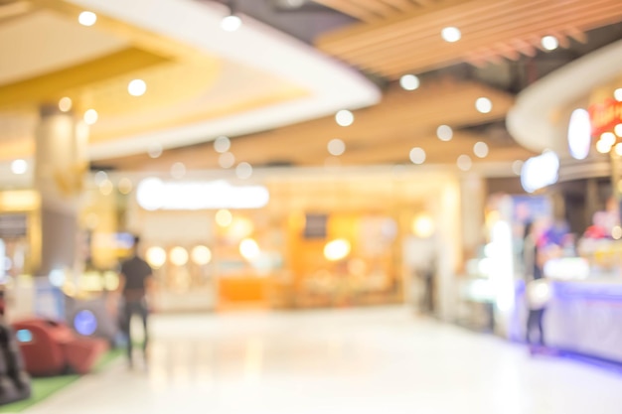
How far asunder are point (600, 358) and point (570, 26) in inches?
160

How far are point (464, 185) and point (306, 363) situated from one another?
911 cm

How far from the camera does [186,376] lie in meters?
8.38

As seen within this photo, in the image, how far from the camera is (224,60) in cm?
980

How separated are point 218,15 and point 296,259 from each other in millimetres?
13826

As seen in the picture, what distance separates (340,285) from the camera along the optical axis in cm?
2044

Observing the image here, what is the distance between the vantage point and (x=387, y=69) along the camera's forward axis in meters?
8.89

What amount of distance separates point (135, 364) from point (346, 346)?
3321mm

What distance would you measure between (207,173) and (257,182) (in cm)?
151

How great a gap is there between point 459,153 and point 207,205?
7324mm

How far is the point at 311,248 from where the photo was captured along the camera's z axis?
67.4 ft

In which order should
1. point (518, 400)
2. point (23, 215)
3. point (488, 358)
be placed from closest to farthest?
point (518, 400) → point (488, 358) → point (23, 215)

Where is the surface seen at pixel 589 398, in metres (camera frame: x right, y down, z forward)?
(2.57, 1.77, 6.55)

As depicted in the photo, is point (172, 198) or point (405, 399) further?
point (172, 198)

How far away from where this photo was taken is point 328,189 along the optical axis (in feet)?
67.7

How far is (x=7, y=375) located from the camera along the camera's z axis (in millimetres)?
6613

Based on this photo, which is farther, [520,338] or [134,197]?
[134,197]

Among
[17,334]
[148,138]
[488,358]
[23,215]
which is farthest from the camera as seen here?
[23,215]

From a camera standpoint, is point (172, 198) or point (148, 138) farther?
point (172, 198)

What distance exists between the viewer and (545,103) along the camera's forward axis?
10500 millimetres

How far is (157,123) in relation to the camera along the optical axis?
13.8 m

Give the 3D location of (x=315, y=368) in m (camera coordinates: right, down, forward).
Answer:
(0.06, 2.00, 8.77)

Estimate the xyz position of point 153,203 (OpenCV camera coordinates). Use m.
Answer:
(-4.39, -0.11, 19.77)
